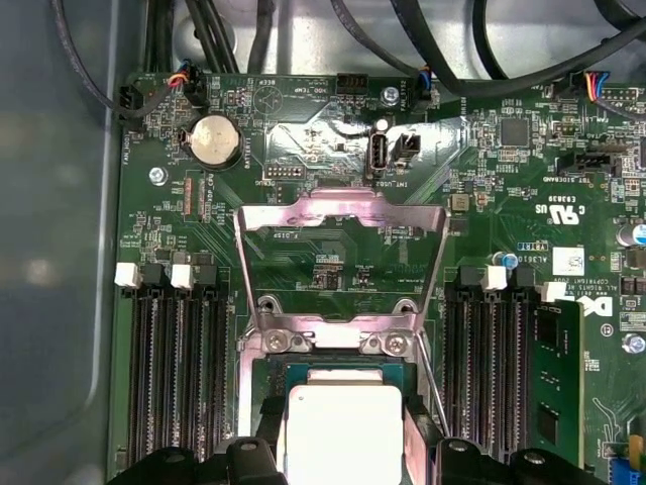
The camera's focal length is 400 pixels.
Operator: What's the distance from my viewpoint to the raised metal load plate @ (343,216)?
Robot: 16.3 centimeters
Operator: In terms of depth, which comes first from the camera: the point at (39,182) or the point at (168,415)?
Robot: the point at (39,182)
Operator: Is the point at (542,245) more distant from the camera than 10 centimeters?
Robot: yes
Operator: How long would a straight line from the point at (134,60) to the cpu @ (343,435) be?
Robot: 17.8 centimeters
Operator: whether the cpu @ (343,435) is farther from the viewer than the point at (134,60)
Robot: no
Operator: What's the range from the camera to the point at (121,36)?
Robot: 16.5 centimeters
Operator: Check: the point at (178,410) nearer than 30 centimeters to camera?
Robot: yes
